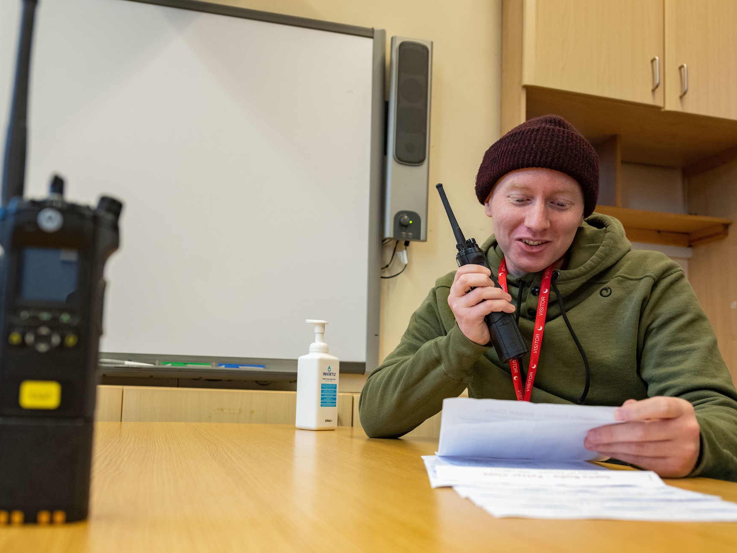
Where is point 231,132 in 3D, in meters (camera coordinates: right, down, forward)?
(-0.47, -0.49, 2.05)

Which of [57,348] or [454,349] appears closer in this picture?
[57,348]

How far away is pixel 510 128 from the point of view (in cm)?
229

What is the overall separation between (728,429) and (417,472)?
1.36 feet

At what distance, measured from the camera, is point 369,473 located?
65cm

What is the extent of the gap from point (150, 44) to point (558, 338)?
1.65m

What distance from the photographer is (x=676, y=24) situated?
7.54ft

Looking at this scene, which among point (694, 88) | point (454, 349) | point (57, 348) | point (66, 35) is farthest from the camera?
point (694, 88)

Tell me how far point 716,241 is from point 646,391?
1.86 metres

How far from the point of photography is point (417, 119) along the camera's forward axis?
217 cm

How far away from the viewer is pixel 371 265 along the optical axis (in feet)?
6.97

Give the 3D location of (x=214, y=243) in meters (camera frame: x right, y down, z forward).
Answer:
(-0.51, -0.11, 1.99)

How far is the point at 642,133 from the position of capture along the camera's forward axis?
8.08ft

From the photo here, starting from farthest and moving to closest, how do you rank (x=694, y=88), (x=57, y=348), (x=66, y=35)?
(x=694, y=88), (x=66, y=35), (x=57, y=348)

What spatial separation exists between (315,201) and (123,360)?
814 millimetres

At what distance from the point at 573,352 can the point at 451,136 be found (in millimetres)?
1396

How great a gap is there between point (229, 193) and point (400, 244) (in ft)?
2.05

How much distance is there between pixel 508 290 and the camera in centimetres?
122

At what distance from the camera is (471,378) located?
3.54ft

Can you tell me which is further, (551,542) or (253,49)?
(253,49)

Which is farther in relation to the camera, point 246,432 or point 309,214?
point 309,214

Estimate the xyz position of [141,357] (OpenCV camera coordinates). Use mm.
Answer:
(-710, 252, 1877)

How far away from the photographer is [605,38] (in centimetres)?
220
